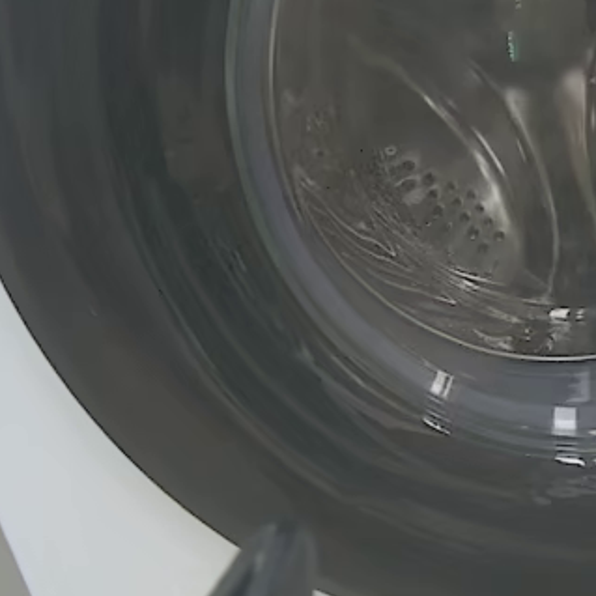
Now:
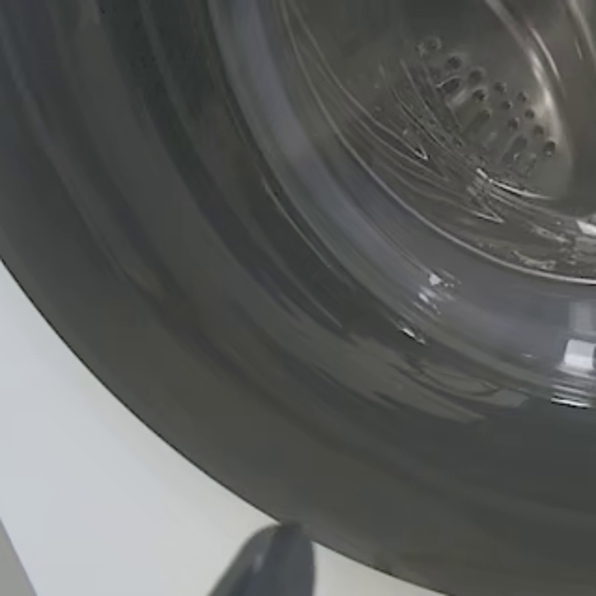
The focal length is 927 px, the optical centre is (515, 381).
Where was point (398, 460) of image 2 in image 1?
[400, 520]
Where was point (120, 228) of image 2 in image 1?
[161, 335]
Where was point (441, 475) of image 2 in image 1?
[437, 531]
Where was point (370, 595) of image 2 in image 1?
out of view
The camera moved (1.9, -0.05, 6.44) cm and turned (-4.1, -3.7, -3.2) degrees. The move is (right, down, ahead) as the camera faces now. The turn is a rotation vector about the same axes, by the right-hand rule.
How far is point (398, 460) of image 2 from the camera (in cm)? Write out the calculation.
Same point in image 1: (400, 520)
Lens distortion: small
With the camera's turn undone = (400, 520) rotated by (4.1, 3.7, 3.2) degrees = (455, 447)
Disparity in x = 455 − 398 = 57 px
Pixels from centre = 455 − 515 = -60 px
Depth = (focal length × move right − pixels from centre × move ahead) ÷ disparity = (927 × 1.9 − (-60) × 6.44) ÷ 57 = (1761.3 − (-386.4)) ÷ 57 = 2147.7 ÷ 57 = 37.7 cm
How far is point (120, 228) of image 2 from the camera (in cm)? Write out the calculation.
Same point in image 1: (161, 335)
Lens distortion: small
With the camera's turn undone = (161, 335) rotated by (4.1, 3.7, 3.2) degrees = (231, 252)
Disparity in x = 231 − 120 = 111 px
Pixels from centre = 231 − 515 = -284 px
Depth = (focal length × move right − pixels from centre × move ahead) ÷ disparity = (927 × 1.9 − (-284) × 6.44) ÷ 111 = (1761.3 − (-1828.96)) ÷ 111 = 3590.26 ÷ 111 = 32.3 cm
